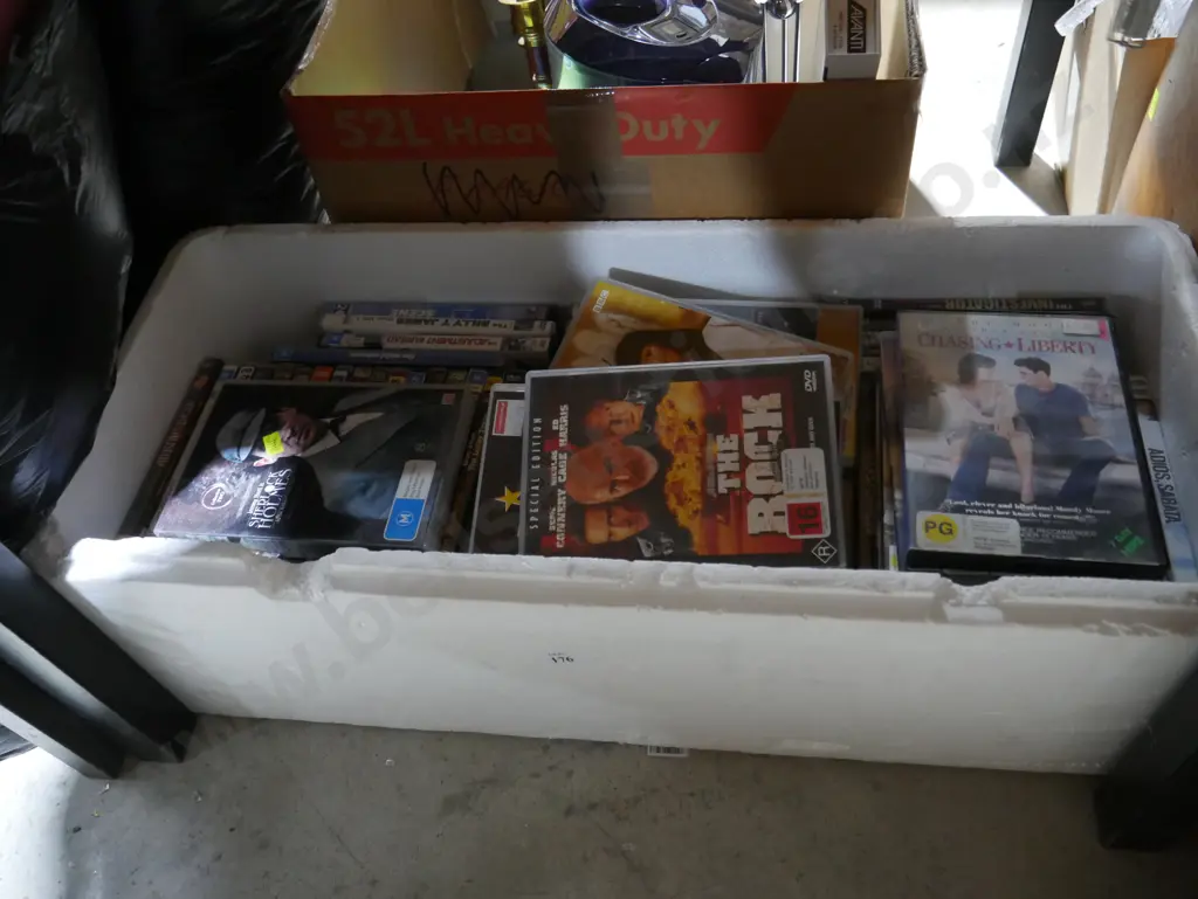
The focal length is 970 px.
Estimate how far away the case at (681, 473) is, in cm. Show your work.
Edge pixels: (522, 461), (838, 461)
Actual size ≈ 19.1 cm
Size in the image = 838 - 522 = 316 px
Distance = focal length * actual size / size in the image = 970 * 19.1 / 316 = 58.6 cm
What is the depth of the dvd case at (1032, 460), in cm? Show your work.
Edge pixels: (898, 445), (1144, 445)
Actual size ≈ 15.2 cm
Size in the image = 1144 - 898 = 246 px
Distance = focal length * actual size / size in the image = 970 * 15.2 / 246 = 59.9 cm
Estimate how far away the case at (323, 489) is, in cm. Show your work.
Edge pixels: (174, 473), (454, 481)
Actual size ≈ 19.6 cm
Size in the image = sqrt((454 - 174)^2 + (481 - 473)^2) = 280 px
Distance = focal length * actual size / size in the image = 970 * 19.6 / 280 = 67.9 cm
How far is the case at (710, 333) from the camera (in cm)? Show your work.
Edge pixels: (578, 304), (857, 397)
Actual size ≈ 19.4 cm
Size in the image = sqrt((857 - 578)^2 + (397 - 304)^2) = 294 px
Distance = focal length * actual size / size in the image = 970 * 19.4 / 294 = 64.0 cm
